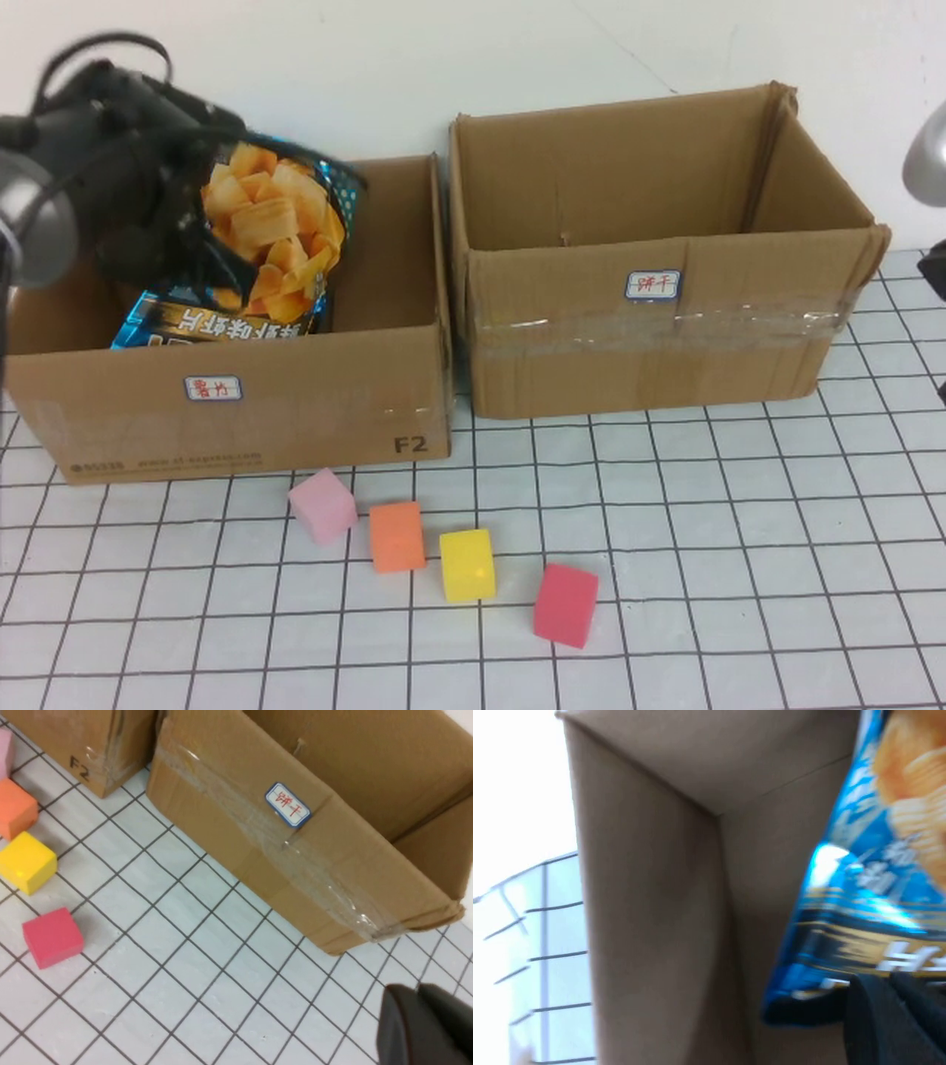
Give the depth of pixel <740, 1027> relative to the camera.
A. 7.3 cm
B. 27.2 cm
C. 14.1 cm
B
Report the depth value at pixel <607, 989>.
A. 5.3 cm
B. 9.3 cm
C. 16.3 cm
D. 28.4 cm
C
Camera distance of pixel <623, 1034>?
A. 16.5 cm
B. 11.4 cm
A
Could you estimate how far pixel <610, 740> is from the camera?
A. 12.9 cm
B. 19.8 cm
B
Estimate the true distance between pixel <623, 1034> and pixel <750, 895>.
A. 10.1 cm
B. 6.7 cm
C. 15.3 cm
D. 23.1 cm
C
